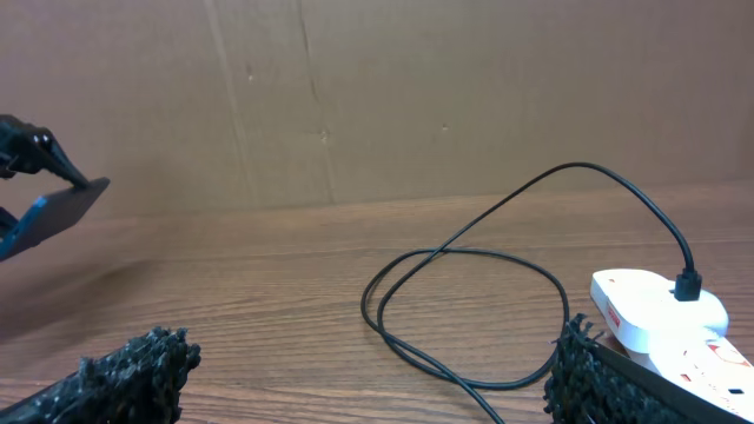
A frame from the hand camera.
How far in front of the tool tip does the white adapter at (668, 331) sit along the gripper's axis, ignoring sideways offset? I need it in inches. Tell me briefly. 5.3 in forward.
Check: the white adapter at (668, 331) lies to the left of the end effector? Nope.
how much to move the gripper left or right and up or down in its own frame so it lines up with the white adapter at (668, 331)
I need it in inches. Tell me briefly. Go 8.1 in right and 4.5 in down.
